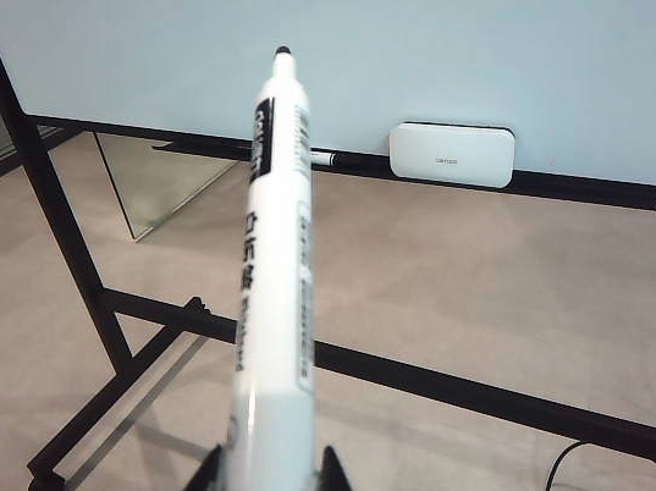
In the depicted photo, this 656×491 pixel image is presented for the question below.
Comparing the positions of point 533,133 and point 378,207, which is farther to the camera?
point 378,207

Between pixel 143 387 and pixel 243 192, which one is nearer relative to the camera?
pixel 143 387

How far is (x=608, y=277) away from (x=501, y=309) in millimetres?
314

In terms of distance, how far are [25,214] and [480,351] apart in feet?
5.930

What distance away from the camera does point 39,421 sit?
1275 mm

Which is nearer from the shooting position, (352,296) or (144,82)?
(144,82)

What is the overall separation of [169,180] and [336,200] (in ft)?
2.031

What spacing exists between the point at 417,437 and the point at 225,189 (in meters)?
1.341

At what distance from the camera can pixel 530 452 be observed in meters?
1.077

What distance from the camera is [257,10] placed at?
611mm

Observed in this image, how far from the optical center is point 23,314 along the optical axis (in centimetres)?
163.1

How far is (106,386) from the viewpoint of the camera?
47.71 inches

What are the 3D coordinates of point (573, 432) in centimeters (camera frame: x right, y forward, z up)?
(32.2, 73.5, -24.6)

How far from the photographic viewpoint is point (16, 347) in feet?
4.951

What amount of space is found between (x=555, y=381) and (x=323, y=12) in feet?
3.173

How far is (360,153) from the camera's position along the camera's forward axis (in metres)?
0.654

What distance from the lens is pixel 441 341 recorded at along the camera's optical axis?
4.428 feet

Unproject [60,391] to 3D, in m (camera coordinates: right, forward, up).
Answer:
(-0.647, 1.352, -0.353)

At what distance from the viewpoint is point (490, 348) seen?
1312mm

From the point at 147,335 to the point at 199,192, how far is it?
32.12 inches

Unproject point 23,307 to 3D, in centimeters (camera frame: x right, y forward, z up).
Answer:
(-90.5, 166.1, -18.3)

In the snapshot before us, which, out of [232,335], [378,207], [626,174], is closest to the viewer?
[626,174]

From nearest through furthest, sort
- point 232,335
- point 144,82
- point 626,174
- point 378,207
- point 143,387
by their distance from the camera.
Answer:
1. point 626,174
2. point 144,82
3. point 232,335
4. point 143,387
5. point 378,207
